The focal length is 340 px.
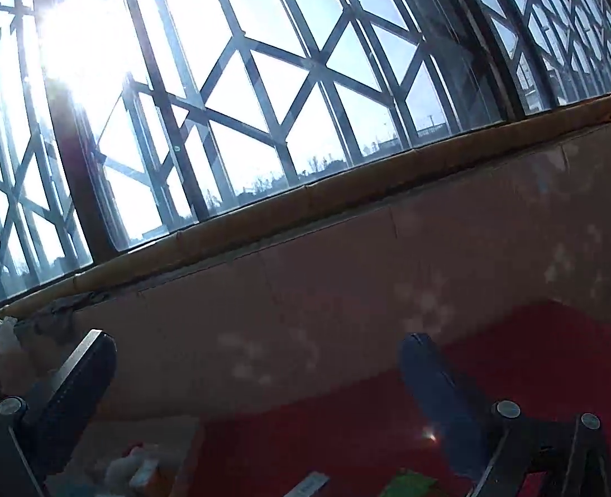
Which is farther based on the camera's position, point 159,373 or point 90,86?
point 90,86

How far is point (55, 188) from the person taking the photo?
634mm

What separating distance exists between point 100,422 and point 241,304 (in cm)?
36.8

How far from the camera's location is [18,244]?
0.643 meters

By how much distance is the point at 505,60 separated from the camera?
0.566m

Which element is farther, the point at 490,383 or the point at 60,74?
the point at 60,74

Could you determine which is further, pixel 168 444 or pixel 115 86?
pixel 115 86

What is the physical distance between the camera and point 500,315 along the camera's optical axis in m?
0.534

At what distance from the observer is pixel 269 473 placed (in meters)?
0.371

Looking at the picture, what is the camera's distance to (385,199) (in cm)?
52.9

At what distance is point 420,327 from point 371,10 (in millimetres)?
690

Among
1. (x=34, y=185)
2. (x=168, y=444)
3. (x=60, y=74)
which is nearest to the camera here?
(x=168, y=444)

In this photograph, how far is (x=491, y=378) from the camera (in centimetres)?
40.1

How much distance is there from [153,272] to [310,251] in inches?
9.96

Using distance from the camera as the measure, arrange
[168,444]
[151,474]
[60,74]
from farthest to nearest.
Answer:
[60,74] → [168,444] → [151,474]

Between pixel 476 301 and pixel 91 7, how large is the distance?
1010mm

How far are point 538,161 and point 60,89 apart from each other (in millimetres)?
955

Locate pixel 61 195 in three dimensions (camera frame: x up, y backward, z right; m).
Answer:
(0.120, -0.639, -0.555)

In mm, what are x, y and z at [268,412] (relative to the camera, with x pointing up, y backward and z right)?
(-265, -510, -53)

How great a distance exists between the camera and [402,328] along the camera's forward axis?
1.716 ft

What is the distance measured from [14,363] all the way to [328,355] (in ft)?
1.743

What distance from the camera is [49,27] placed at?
51.2cm

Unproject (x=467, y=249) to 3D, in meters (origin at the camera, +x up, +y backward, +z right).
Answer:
(-0.002, -0.515, 0.263)
